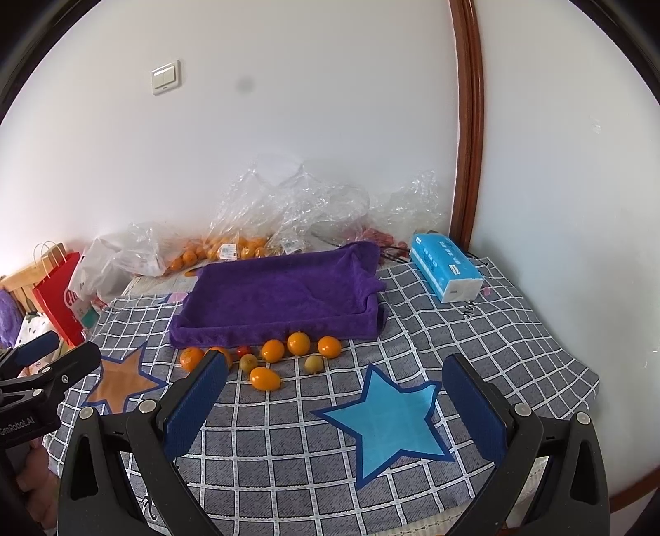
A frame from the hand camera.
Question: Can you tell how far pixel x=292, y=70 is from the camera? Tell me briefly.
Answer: About 0.447 m.

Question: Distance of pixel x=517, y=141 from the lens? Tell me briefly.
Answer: 0.404 m or so.

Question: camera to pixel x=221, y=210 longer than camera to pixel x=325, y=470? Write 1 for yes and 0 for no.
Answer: 1

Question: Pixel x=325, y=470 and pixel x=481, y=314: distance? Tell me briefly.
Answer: 0.354 m or so.

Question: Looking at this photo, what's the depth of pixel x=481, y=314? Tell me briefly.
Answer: Roughly 0.396 m from the viewpoint.

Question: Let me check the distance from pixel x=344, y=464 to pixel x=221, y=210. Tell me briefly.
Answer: Around 0.574 m, point to point.

